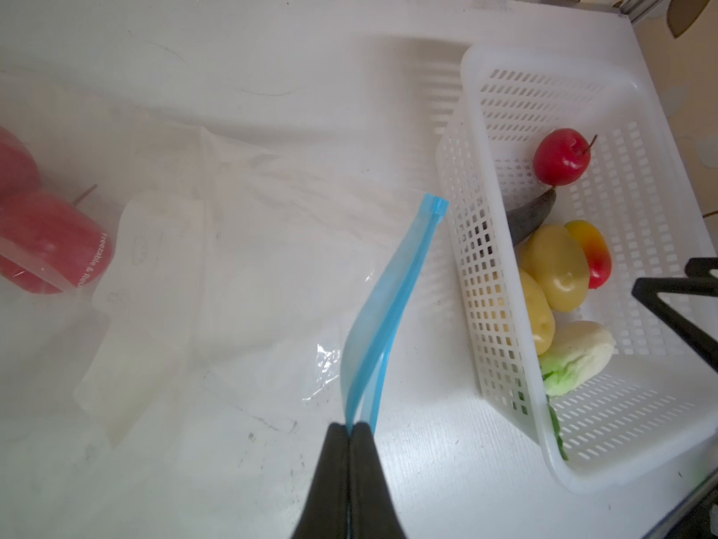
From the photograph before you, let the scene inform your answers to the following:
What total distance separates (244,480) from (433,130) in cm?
38.6

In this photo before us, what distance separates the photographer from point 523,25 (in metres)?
0.466

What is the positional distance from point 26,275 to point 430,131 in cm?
38.3

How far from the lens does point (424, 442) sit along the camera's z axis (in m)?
0.294

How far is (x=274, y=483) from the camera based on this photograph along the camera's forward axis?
24.4 cm

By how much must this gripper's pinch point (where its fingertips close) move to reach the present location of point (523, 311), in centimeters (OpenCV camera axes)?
(12.6, -2.1, 13.4)

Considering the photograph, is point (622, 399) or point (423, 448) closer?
point (423, 448)

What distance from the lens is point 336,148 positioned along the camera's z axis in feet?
1.037

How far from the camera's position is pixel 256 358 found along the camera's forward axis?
10.03 inches

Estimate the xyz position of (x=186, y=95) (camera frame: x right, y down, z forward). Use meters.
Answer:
(-0.160, -0.151, 0.272)

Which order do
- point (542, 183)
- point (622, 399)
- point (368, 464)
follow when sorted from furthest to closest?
point (542, 183) → point (622, 399) → point (368, 464)

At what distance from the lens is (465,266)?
314 millimetres

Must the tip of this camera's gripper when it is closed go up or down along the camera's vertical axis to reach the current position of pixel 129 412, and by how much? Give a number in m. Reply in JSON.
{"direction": "down", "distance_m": 0.049}

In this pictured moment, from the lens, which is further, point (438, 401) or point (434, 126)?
point (434, 126)

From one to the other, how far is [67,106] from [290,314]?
244mm

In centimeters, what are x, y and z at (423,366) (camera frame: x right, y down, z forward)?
(6.5, 9.2, 30.7)

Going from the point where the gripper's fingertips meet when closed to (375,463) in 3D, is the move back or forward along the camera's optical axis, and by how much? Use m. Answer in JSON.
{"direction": "back", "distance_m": 0.018}

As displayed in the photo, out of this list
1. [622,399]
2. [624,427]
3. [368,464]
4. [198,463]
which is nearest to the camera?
[368,464]

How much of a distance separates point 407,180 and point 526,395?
225 mm

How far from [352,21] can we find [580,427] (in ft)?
1.521

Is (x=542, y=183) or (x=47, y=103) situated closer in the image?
(x=47, y=103)

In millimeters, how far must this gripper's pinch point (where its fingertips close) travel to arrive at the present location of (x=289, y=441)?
189

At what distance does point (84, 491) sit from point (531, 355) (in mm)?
329

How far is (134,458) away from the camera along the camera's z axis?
215mm

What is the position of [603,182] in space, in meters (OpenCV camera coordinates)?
(0.302, -0.101, 0.379)

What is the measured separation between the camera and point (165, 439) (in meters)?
0.223

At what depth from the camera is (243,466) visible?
23.8 cm
